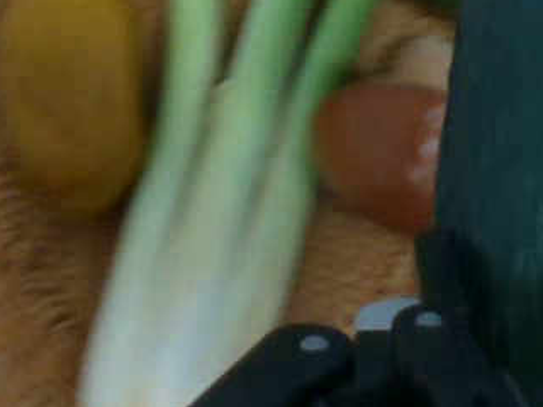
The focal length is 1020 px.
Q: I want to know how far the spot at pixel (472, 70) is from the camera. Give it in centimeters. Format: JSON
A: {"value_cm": 19.1}
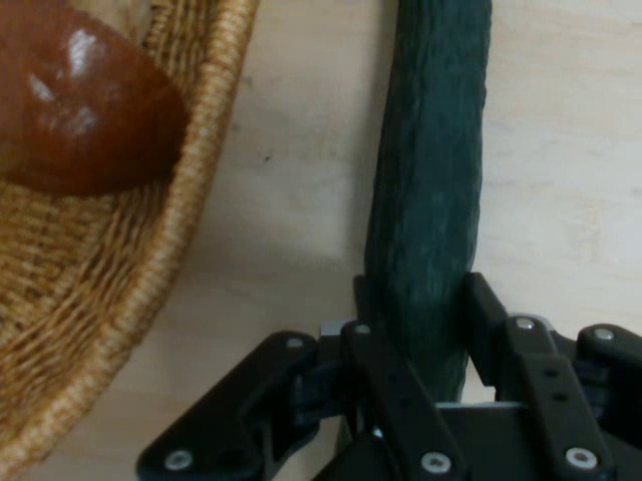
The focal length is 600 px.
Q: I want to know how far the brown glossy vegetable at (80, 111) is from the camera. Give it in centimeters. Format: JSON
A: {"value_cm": 16.9}
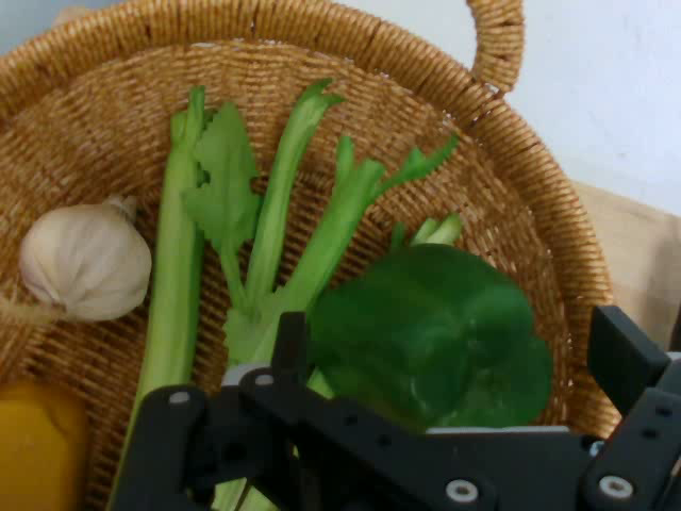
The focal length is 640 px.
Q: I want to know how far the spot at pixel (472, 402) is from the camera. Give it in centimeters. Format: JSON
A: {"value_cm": 21.7}
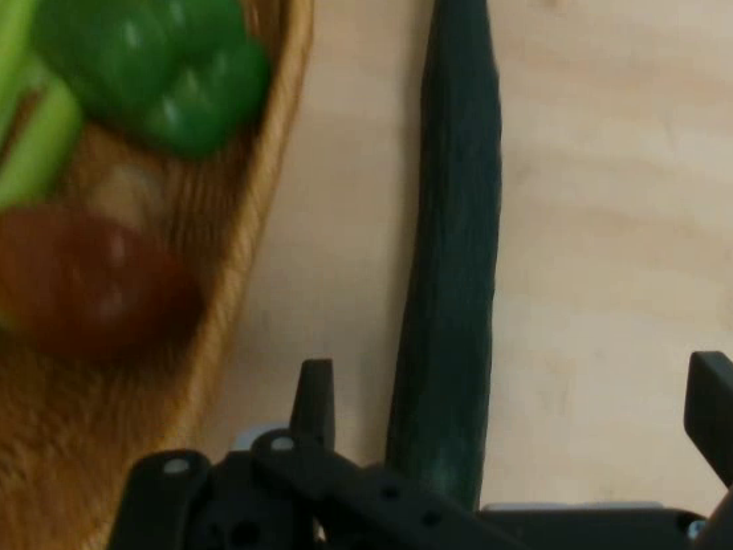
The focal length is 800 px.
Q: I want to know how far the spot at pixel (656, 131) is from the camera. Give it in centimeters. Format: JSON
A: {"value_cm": 37.5}
